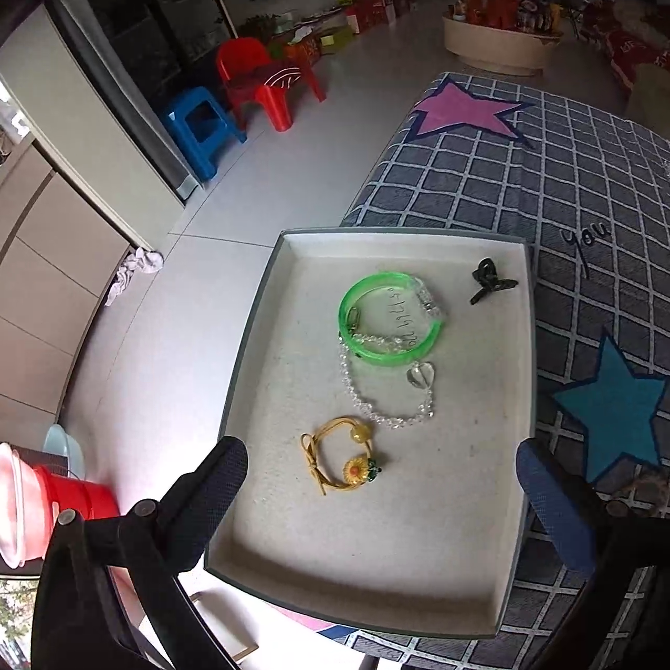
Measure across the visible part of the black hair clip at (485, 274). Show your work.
True size ≈ 2.5 cm
Opposite edges: (480, 261), (493, 292)
Size in pixels = √((493 − 480)² + (292 − 261)²) = 34 px
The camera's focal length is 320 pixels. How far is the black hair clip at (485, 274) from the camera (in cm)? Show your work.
Depth = focal length × true size ÷ size in pixels = 320 × 2.5 ÷ 34 = 23.5 cm
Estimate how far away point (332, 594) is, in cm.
18.0
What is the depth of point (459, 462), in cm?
20.4
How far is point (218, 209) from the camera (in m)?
1.165
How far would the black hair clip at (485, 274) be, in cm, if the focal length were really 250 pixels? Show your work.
Depth = focal length × true size ÷ size in pixels = 250 × 2.5 ÷ 34 = 18.4 cm
